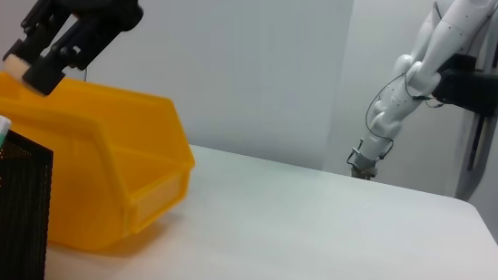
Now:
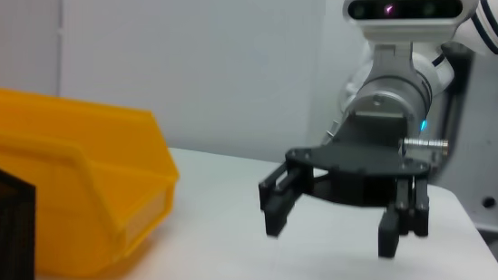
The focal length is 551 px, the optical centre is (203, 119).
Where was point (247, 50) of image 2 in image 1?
[271, 51]
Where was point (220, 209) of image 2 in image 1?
[235, 202]
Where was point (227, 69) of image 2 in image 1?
[250, 69]
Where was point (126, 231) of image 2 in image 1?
[138, 207]
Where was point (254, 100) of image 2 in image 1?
[276, 101]
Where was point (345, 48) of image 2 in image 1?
[374, 65]
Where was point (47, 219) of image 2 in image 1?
[63, 192]
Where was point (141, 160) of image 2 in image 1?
[159, 146]
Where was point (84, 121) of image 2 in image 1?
[106, 105]
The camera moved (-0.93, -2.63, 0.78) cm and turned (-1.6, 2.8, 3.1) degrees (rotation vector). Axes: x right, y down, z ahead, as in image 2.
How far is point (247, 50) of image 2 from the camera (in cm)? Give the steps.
In image 1: (271, 51)
Lens distortion: small
Corrected for the turn = (271, 51) rotated by (1.6, -2.8, -3.1) degrees = (240, 33)
Shift in y = 33 - 50 = -17 px
Pixels from centre = 33 - 119 = -86 px
Depth = (focal length * move down - pixels from centre * move ahead) / shift = (551 * (-2.63) - (-86) * 0.78) / (-17) = (-1449.13 - (-67.08)) / (-17) = -1382.05 / (-17) = 81.3 cm
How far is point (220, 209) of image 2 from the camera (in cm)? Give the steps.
In image 1: (235, 202)
Lens distortion: small
Corrected for the turn = (235, 202) rotated by (1.6, -2.8, -3.1) degrees = (212, 185)
Shift in y = 185 - 209 = -24 px
Pixels from centre = 185 - 119 = 66 px
Depth = (focal length * move down - pixels from centre * move ahead) / shift = (551 * (-2.63) - 66 * 0.78) / (-24) = (-1449.13 - 51.48) / (-24) = -1500.61 / (-24) = 62.5 cm
